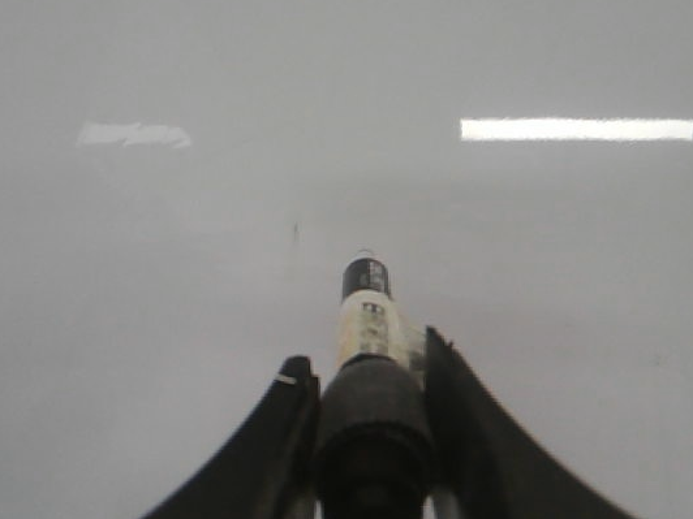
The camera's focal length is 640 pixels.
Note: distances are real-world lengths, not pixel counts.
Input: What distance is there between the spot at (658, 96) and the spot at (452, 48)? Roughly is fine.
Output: Around 0.10 metres.
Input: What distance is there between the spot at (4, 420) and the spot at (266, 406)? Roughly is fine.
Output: Around 0.40 metres.
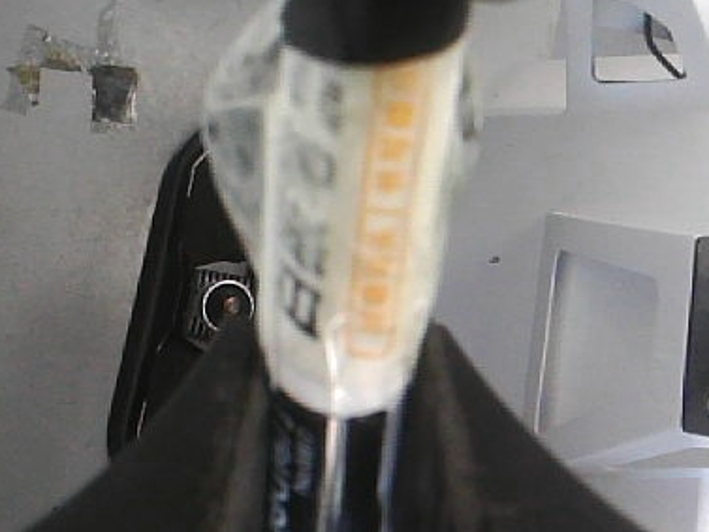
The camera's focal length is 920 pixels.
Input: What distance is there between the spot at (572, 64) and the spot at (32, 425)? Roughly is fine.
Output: Around 0.69 metres.
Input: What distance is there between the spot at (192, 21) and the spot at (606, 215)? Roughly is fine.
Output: Around 0.64 metres.
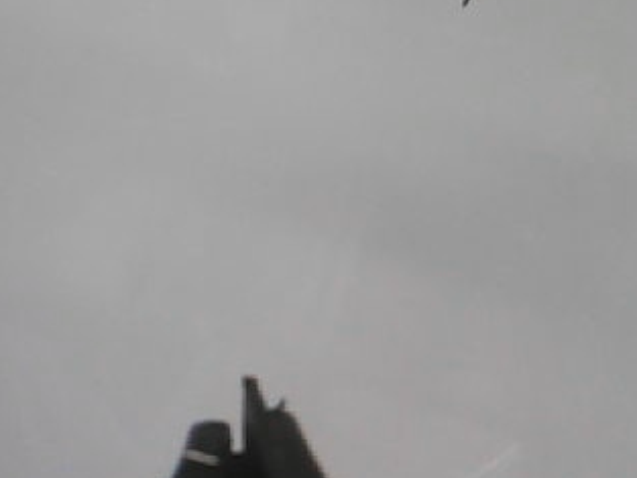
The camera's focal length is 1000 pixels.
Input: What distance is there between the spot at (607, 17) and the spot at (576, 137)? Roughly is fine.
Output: Around 0.04 metres.
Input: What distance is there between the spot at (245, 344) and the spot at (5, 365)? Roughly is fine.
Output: Around 0.13 metres.
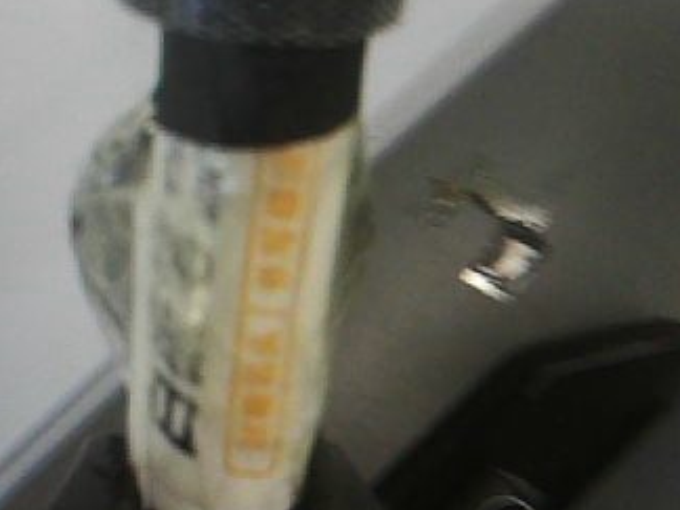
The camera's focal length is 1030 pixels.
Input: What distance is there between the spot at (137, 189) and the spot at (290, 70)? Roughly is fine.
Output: Around 0.02 metres.
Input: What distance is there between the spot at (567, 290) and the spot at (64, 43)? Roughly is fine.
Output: Around 0.85 metres.
